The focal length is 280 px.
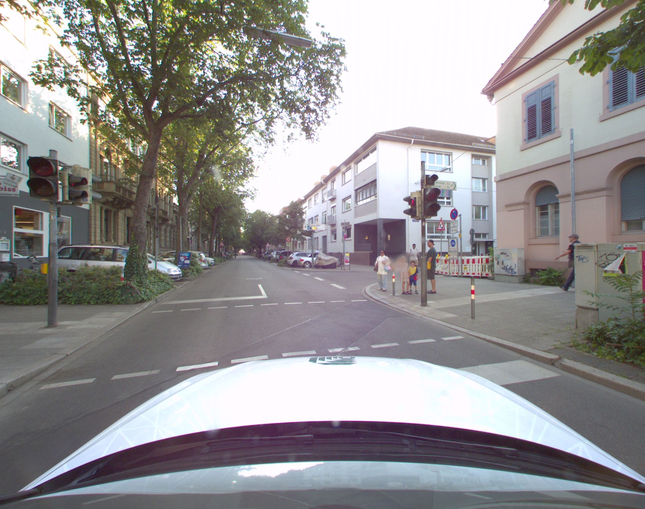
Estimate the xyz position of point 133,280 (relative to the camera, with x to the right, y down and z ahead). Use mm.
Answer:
(-5927, 787, 9031)

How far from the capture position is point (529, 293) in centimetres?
870

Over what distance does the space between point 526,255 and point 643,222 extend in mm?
3473

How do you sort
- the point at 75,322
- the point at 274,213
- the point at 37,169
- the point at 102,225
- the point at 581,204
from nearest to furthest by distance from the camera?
the point at 37,169
the point at 75,322
the point at 581,204
the point at 102,225
the point at 274,213

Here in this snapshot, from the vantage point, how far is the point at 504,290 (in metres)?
9.58

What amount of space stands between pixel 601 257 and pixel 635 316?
1062 mm

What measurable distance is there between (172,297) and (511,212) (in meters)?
13.7

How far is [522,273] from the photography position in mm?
11133

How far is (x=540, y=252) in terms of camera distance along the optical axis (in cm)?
1096

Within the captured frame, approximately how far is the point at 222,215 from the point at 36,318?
36.0 metres

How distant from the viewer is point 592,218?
29.8ft

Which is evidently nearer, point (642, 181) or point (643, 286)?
point (643, 286)

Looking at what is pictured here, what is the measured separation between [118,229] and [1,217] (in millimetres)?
10473

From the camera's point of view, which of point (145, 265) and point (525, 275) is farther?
point (525, 275)

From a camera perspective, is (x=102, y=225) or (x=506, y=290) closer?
(x=506, y=290)

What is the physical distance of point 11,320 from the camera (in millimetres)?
5992

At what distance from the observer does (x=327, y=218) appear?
123 feet

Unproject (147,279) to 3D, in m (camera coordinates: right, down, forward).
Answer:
(-5.77, 0.81, 9.49)

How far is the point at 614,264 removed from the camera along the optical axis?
4325 millimetres

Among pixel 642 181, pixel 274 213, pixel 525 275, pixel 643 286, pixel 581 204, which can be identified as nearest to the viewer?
pixel 643 286

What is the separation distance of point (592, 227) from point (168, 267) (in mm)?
15930

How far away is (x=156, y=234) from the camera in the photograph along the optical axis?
11.2m

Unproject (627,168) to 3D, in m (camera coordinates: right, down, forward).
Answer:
(9.32, -2.60, 8.40)
